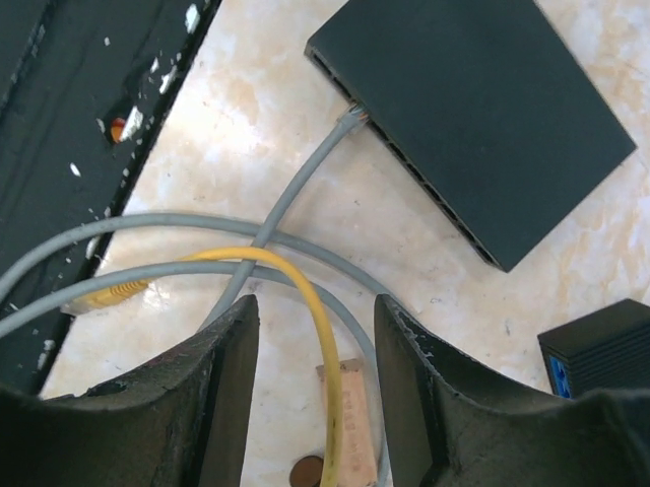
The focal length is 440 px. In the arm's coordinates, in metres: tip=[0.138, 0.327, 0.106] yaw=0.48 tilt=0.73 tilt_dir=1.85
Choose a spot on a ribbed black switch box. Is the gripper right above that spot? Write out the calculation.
Ribbed black switch box: at (607, 352)
Going straight down, the gripper lands at: (301, 279)
Gap right in the picture ≈ 0.181 m
Gap up in the picture ≈ -0.055 m
Picture right, in the arm's axes = (cos(yaw), sin(yaw)) = (cos(0.48), sin(0.48)) = (0.887, 0.462)
Picture up, in the arm's axes = (-sin(yaw), cos(yaw)) = (-0.462, 0.887)
Move = gap right × picture right + gap up × picture up = 0.181 × (0.887, 0.462) + (-0.055) × (-0.462, 0.887) = (0.186, 0.035) m
New position = tip + move = (0.138, 0.327) + (0.186, 0.035) = (0.324, 0.362) m
Length of the move = √(0.186² + 0.035²) = 0.189 m
Lined up (within 0.02 m)? 0.189 ≥ 0.02, so no
